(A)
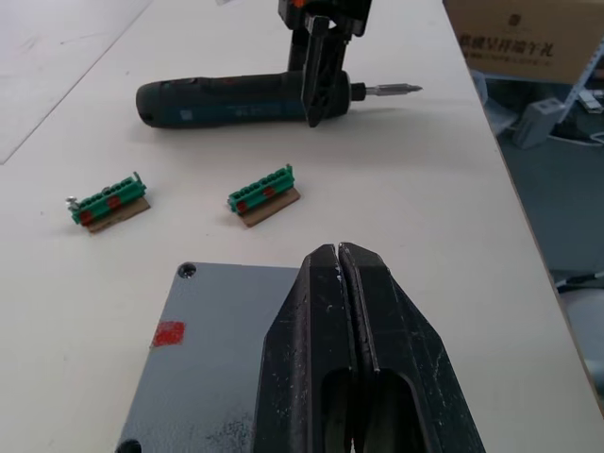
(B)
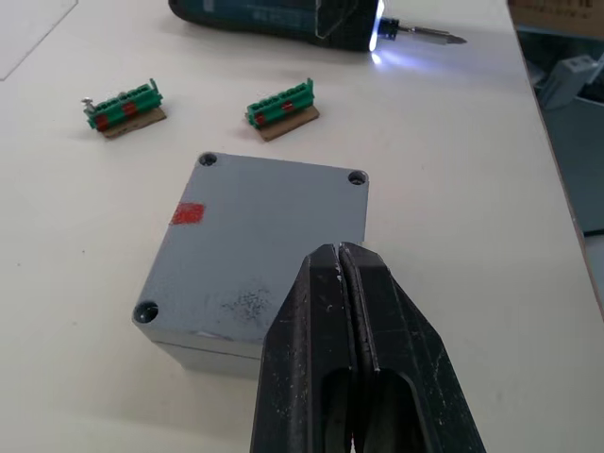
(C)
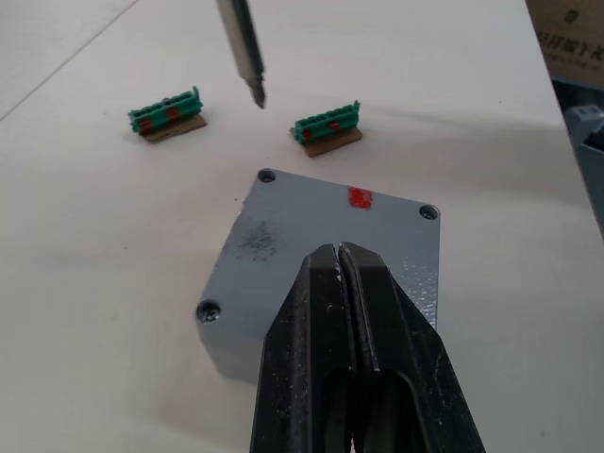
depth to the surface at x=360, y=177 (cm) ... 23
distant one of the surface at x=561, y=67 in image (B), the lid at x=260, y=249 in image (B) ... surface at x=561, y=67 in image (B)
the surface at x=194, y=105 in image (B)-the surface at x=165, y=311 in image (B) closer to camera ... surface at x=165, y=311 in image (B)
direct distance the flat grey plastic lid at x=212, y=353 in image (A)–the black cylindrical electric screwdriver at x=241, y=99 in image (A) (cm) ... 22
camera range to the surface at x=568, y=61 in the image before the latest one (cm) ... 111
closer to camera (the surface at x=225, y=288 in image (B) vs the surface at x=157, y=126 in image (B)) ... surface at x=225, y=288 in image (B)
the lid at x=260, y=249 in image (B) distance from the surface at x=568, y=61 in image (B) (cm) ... 137
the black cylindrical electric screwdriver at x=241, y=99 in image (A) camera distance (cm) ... 29
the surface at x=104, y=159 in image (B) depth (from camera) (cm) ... 23
